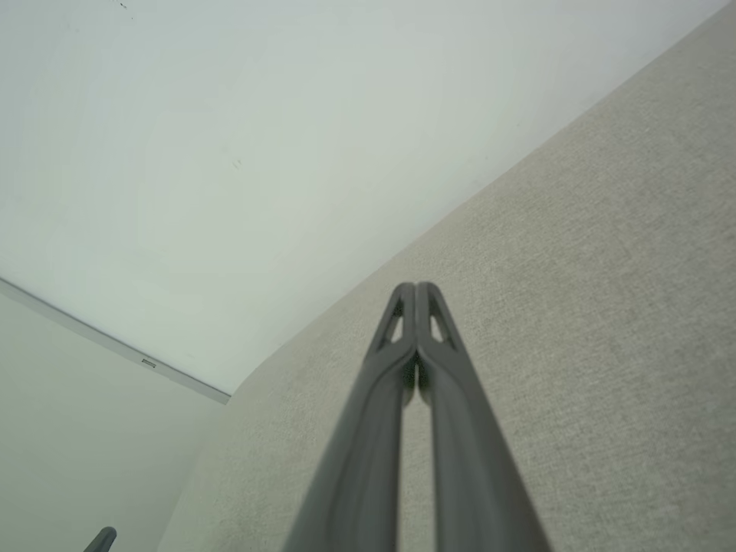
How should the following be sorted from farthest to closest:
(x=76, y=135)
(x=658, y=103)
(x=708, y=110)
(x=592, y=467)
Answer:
(x=76, y=135) → (x=658, y=103) → (x=708, y=110) → (x=592, y=467)

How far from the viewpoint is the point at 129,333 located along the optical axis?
106.0 centimetres

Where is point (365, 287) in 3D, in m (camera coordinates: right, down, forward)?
(-0.003, 0.017, 0.545)

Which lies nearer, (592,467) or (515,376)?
(592,467)

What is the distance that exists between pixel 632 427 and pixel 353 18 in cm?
56.3

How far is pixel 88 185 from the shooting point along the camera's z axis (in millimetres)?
766

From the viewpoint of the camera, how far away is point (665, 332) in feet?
0.556

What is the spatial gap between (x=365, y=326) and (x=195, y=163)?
0.467m

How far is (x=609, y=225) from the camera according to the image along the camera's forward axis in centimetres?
23.9

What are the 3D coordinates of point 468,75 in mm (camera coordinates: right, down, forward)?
(143, -287, 515)

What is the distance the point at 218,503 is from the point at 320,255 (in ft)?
1.452

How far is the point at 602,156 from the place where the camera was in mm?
292

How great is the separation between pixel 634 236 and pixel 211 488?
592mm

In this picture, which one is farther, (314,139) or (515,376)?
(314,139)

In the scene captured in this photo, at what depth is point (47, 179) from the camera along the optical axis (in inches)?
29.46

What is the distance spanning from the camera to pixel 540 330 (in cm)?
23.3

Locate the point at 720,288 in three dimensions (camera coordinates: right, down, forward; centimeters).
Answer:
(17.1, 0.6, 15.9)

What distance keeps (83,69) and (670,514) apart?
0.867 metres

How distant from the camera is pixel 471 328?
29.1cm

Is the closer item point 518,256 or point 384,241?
point 518,256

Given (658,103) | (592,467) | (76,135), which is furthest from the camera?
(76,135)

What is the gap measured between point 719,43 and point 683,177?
0.154 meters

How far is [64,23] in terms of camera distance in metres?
0.585
